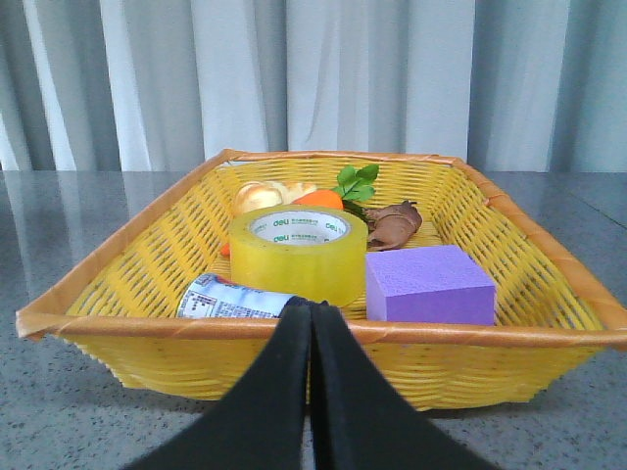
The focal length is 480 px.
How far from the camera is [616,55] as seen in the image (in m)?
0.669

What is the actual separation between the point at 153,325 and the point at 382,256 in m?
0.143

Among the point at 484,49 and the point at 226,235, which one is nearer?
the point at 226,235

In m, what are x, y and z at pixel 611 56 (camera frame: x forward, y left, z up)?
(0.673, -0.417, 0.232)

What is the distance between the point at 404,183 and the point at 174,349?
381 millimetres

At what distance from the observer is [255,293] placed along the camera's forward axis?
281 mm

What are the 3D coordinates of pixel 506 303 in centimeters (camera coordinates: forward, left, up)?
(32.0, -12.9, -5.2)

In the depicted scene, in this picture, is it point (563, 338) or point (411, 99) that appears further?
point (411, 99)

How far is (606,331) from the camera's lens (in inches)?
8.54

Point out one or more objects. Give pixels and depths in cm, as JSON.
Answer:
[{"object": "white printed inner core", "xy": [300, 228], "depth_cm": 41.8}, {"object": "yellow woven basket", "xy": [128, 273], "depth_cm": 31.0}, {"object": "printed label", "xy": [233, 298], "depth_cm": 27.7}]

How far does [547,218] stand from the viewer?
556mm

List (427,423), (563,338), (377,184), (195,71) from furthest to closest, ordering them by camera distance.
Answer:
(195,71)
(377,184)
(563,338)
(427,423)

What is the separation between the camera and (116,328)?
0.741 feet

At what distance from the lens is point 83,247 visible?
48.8 centimetres

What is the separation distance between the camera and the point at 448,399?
0.842 ft

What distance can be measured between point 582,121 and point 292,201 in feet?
1.625

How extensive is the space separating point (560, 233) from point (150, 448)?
0.449 m

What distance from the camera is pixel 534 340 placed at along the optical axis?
0.214 m
